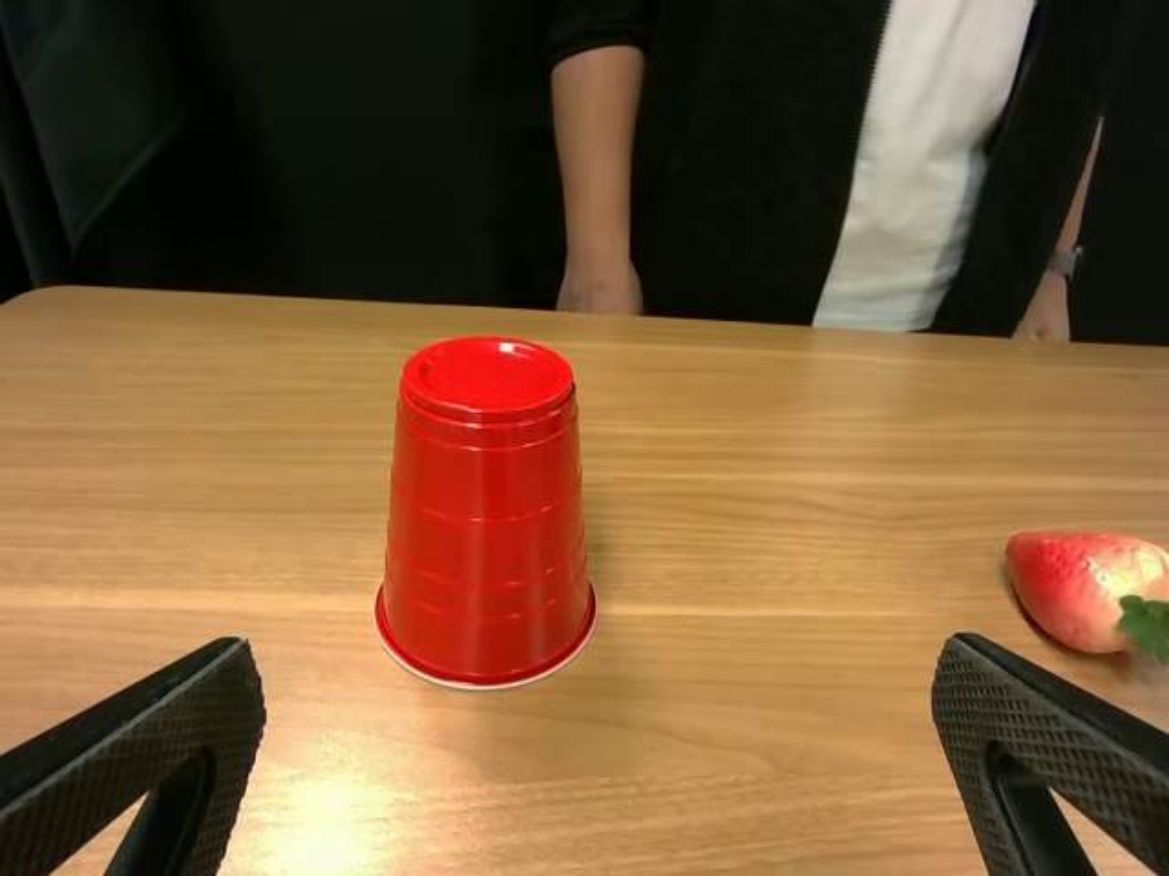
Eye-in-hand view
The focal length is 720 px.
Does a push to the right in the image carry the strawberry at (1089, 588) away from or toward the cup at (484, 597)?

away from

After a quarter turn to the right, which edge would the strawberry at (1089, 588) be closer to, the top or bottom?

bottom

